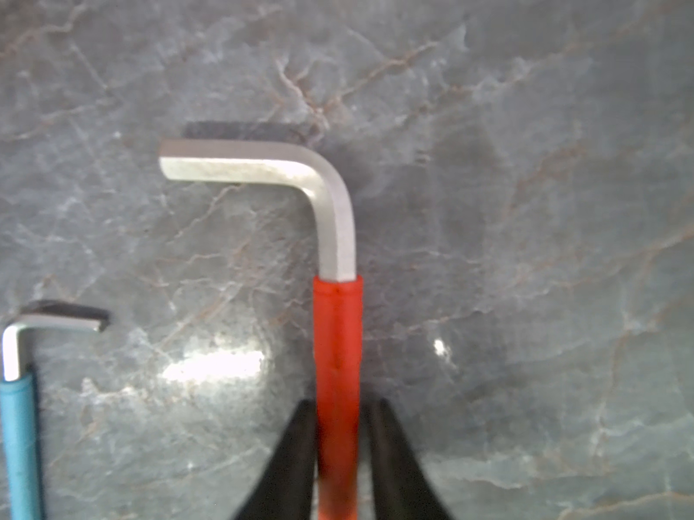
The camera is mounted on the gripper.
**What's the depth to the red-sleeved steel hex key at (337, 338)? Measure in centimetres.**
About 7.8 centimetres from the camera.

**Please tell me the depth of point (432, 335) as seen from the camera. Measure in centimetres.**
9.3 centimetres.

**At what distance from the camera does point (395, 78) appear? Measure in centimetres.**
7.9 centimetres from the camera.

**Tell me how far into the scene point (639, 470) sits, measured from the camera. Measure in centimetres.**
Roughly 10.5 centimetres.

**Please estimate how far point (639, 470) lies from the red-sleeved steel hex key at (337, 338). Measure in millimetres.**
Just about 117 millimetres.

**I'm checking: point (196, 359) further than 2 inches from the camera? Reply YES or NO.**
YES

